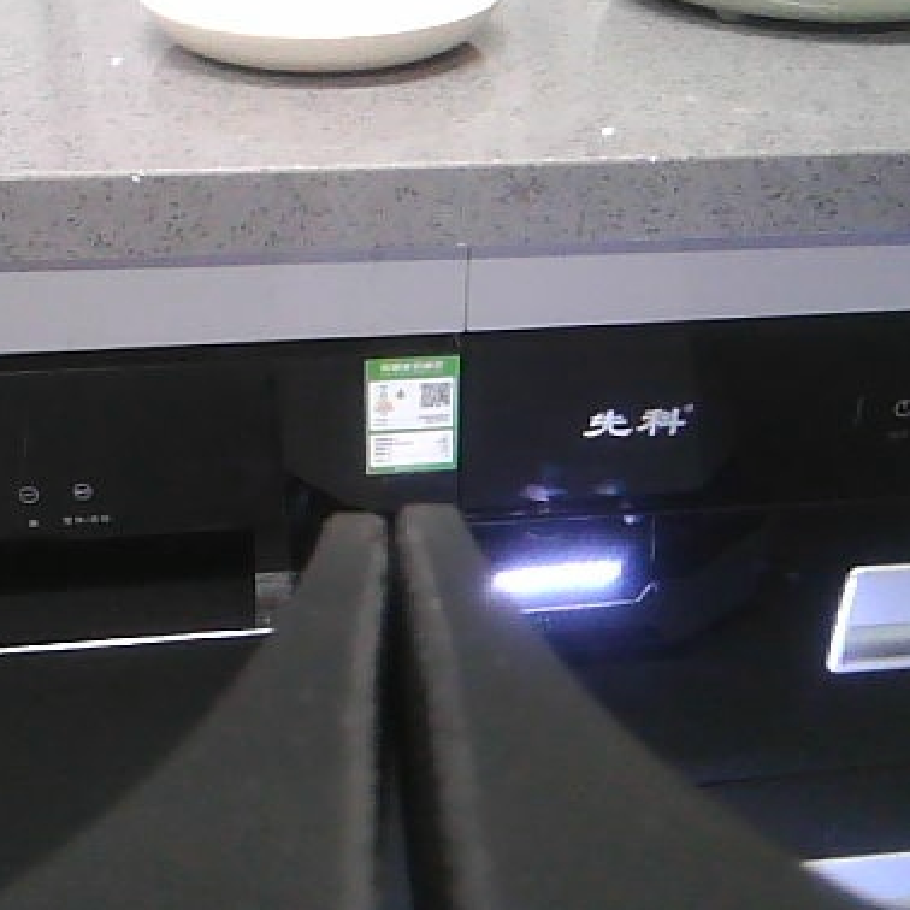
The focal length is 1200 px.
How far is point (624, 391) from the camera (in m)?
0.568
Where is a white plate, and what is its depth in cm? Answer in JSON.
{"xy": [294, 6], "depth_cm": 68.9}
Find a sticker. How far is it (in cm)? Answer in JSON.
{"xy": [410, 391], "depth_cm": 55.5}
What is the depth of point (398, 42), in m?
0.576
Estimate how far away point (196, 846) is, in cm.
6.5
